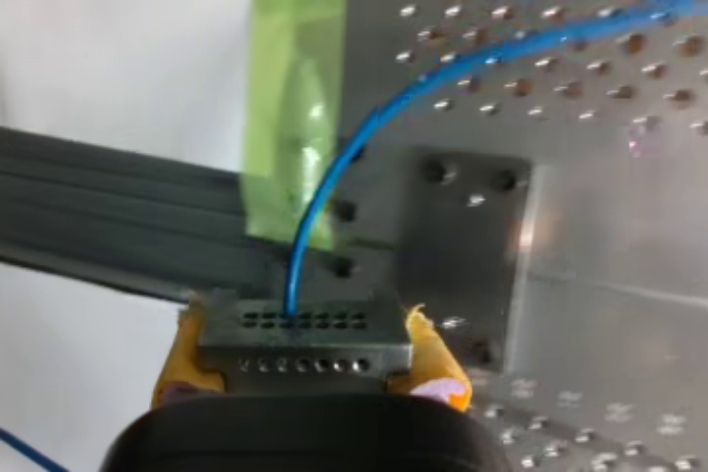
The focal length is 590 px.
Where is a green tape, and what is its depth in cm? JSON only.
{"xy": [294, 118], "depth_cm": 29.6}
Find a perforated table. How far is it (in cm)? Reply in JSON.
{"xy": [622, 197], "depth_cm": 24.6}
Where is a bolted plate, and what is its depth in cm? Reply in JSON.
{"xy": [467, 236], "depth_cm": 27.1}
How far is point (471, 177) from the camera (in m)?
0.265
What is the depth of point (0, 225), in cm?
41.2
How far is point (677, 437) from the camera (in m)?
0.253
